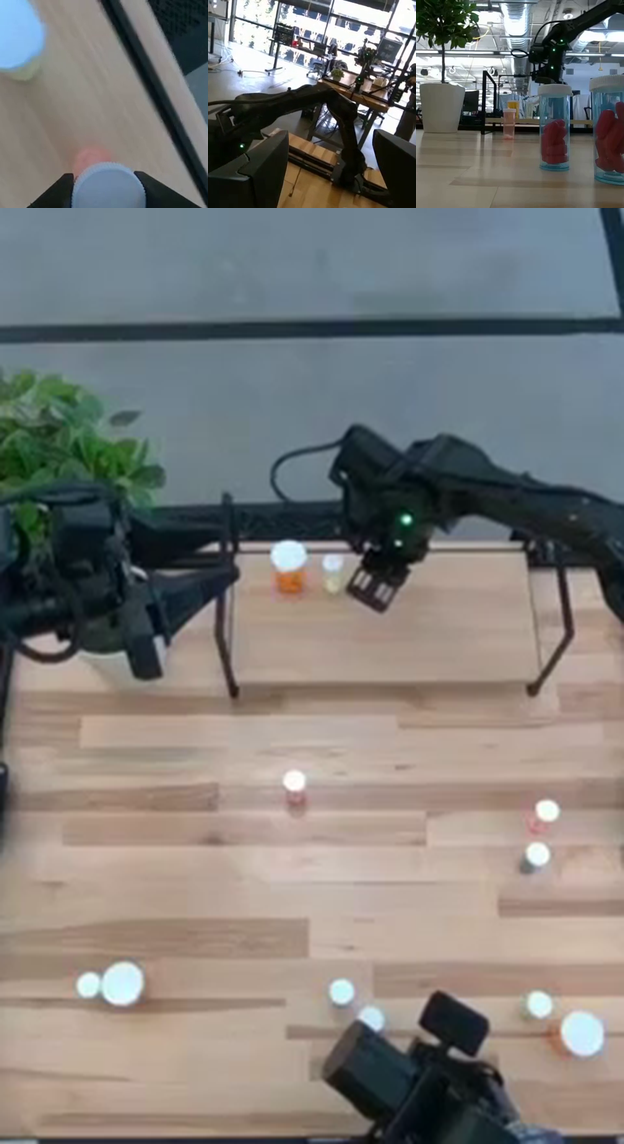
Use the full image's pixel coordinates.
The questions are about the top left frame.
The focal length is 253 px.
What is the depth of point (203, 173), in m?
0.191
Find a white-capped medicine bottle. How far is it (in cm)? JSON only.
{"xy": [108, 199], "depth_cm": 8.6}
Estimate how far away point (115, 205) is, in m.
0.086
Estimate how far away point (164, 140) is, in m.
0.158
